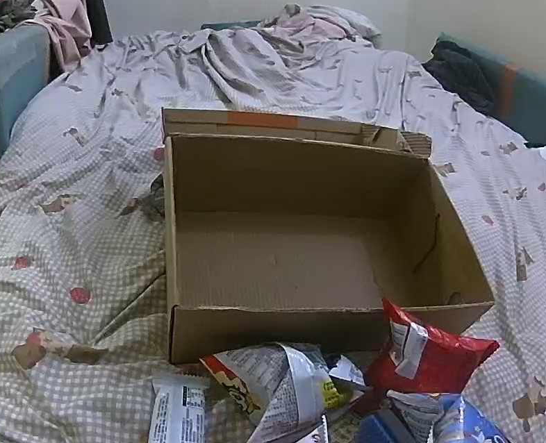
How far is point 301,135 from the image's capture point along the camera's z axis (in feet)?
1.96

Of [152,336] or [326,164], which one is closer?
[152,336]

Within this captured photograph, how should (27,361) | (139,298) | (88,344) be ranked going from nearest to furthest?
(27,361), (88,344), (139,298)

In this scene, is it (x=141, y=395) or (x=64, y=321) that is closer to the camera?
(x=141, y=395)

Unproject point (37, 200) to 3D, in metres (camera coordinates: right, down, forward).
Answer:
(-0.301, -0.035, 0.495)

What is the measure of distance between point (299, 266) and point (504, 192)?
1.587 feet

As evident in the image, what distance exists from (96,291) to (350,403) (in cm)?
25.2

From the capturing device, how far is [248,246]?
44.4 cm

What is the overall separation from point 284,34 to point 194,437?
150.4cm

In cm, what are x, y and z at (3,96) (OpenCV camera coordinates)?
(-37.9, -20.0, 52.0)

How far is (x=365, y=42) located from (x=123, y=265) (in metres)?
1.58

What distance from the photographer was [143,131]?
2.205 ft

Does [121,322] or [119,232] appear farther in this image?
[119,232]

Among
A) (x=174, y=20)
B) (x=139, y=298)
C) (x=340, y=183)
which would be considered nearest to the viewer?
(x=139, y=298)

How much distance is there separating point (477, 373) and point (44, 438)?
0.38 metres

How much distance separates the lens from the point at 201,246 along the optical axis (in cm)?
43.0

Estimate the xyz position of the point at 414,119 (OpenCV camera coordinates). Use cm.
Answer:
(34.5, -24.9, 97.2)

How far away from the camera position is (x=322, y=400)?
0.26 metres

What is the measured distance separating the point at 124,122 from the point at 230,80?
0.45 m

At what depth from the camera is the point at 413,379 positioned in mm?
279

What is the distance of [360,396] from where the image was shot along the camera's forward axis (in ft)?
0.93

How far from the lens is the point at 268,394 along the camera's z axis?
266mm

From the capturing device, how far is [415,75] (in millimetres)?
1301
